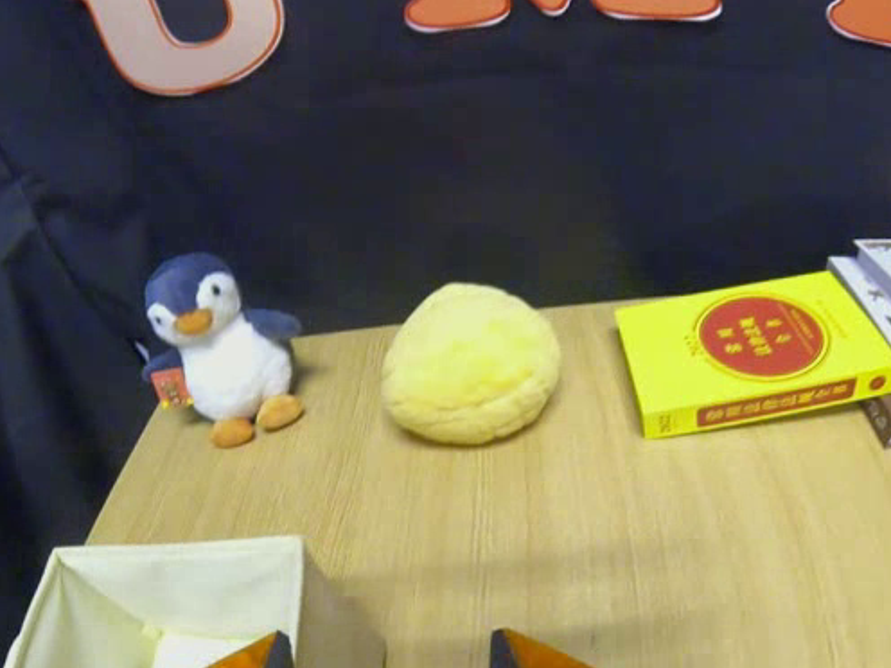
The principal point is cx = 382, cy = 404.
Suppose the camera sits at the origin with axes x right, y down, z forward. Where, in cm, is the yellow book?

34.2, -5.4, 47.7

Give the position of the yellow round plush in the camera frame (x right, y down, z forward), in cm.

7.1, -4.0, 49.5

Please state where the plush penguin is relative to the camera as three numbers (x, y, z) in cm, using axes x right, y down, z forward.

-17.5, -6.7, 59.4

